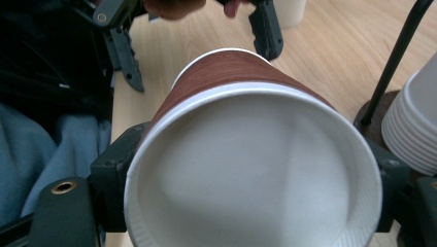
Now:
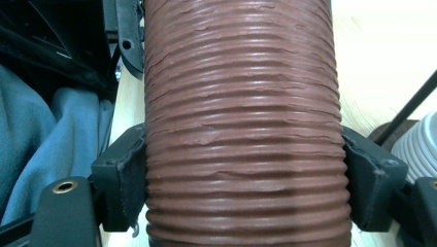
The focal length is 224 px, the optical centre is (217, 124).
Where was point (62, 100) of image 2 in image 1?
[62, 126]
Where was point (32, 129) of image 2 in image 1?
[34, 156]
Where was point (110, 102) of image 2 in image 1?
[109, 120]
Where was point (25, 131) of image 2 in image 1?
[28, 159]
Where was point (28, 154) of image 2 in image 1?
[33, 181]
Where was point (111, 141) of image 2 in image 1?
hidden
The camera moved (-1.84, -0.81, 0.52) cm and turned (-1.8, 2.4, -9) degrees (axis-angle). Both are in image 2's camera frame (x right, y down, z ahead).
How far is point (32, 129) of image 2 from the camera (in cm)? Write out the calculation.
Match in image 1: (34, 156)
Lens distortion: small
Corrected for the turn = (34, 156) rotated by (1.8, -2.4, 9) degrees = (16, 119)
Shift in x = 16 - 32 = -16 px
Pixels from centre = 16 - 217 = -201 px
Depth = (focal length * move right - pixels from centre * move ahead) / shift = (224 * (-1.84) - (-201) * 0.52) / (-16) = (-412.16 - (-104.52)) / (-16) = -307.64 / (-16) = 19.2 cm
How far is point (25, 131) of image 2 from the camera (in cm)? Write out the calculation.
Match in image 1: (28, 159)
Lens distortion: small
Corrected for the turn = (28, 159) rotated by (1.8, -2.4, 9) degrees = (9, 121)
Shift in x = 9 - 25 = -16 px
Pixels from centre = 9 - 217 = -208 px
Depth = (focal length * move right - pixels from centre * move ahead) / shift = (224 * (-1.84) - (-208) * 0.52) / (-16) = (-412.16 - (-108.16)) / (-16) = -304 / (-16) = 19.0 cm
